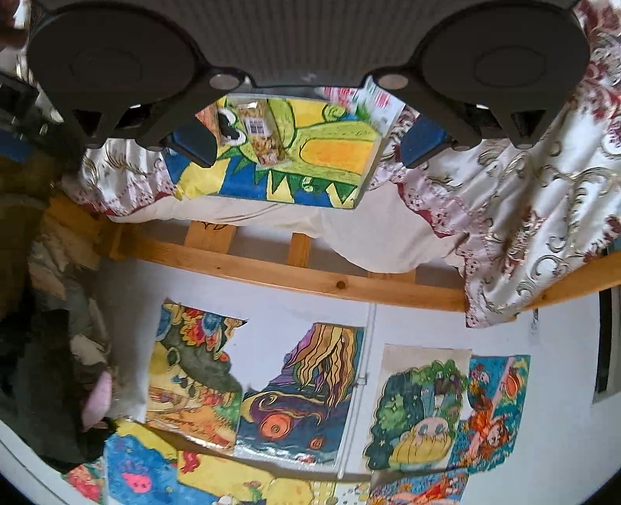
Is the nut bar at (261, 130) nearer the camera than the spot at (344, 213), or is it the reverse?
The nut bar at (261, 130).

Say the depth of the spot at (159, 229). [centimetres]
Around 69.7 centimeters.

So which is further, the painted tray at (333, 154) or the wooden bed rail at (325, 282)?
The wooden bed rail.

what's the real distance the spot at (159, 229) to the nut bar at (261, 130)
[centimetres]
Around 47.0 centimeters.

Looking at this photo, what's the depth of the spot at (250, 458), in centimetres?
Around 55.5 centimeters.

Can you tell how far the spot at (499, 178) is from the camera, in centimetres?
Around 38.2 centimeters.

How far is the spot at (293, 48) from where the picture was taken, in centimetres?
Around 4.9 centimeters.

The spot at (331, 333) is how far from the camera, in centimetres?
Around 67.4 centimeters.

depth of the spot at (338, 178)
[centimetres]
Around 52.7 centimeters.

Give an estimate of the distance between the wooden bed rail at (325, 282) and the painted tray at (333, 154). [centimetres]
Around 30.1 centimeters.

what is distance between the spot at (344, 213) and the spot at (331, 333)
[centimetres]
Around 29.9 centimeters.

